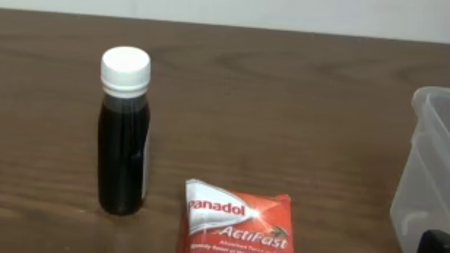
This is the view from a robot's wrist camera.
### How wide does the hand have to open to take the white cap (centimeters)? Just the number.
2.8

